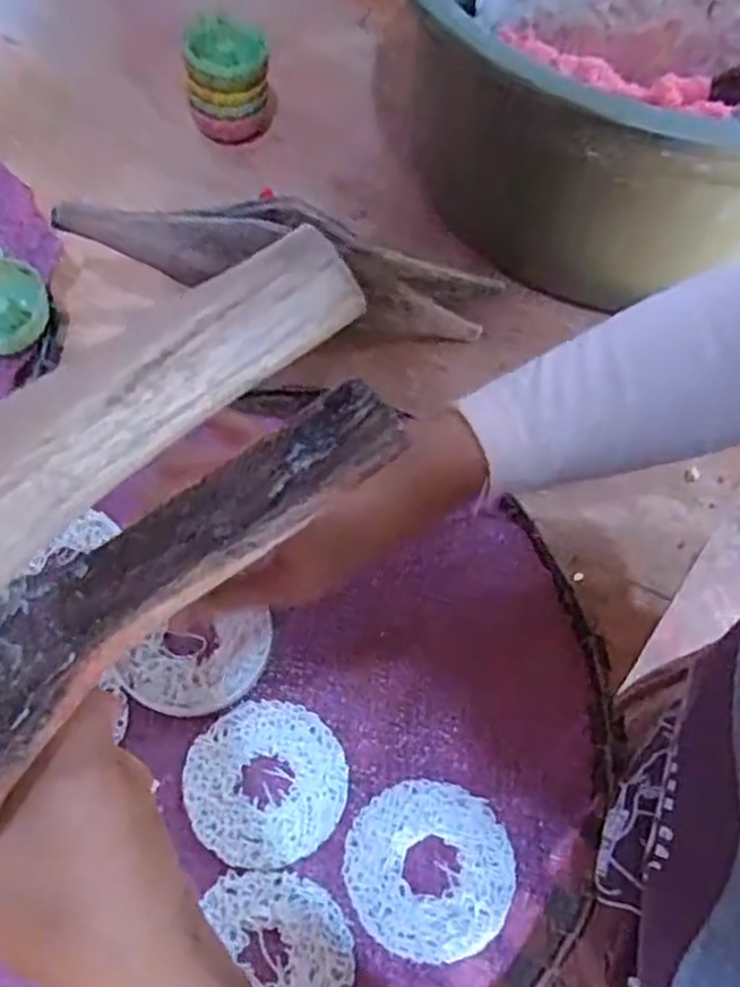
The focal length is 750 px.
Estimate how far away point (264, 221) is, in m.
0.461
